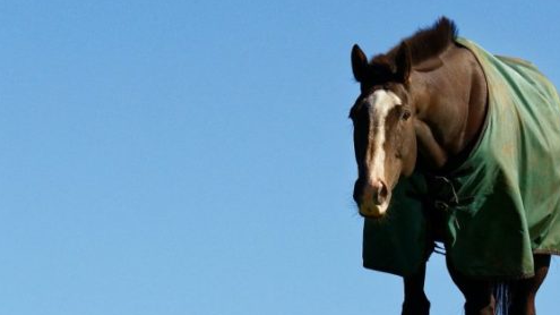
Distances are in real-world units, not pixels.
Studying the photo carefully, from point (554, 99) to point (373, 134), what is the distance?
4.07 meters

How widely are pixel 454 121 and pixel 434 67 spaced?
53cm

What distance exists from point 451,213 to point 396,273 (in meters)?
0.88

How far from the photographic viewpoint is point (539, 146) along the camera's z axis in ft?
52.9

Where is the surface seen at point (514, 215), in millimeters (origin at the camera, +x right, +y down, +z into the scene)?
(2185, 543, 15250)

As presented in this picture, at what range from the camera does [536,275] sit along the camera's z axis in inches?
659

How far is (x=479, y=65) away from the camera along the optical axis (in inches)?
608

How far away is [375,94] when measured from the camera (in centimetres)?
1403

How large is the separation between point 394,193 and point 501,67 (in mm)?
1961

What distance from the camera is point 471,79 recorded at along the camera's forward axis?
15.2m

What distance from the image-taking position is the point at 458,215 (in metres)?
15.2

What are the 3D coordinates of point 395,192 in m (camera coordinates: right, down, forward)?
(1.08, 0.32, 15.31)

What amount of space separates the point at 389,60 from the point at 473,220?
1.83 m

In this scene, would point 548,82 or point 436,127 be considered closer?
point 436,127

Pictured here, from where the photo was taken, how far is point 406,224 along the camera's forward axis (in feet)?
50.4

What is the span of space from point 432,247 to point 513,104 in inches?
62.7

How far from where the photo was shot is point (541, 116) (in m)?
16.5

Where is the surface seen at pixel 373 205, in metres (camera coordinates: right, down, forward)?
(0.78, 0.40, 13.54)

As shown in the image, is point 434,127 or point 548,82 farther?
point 548,82

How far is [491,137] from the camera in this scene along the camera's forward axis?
593 inches
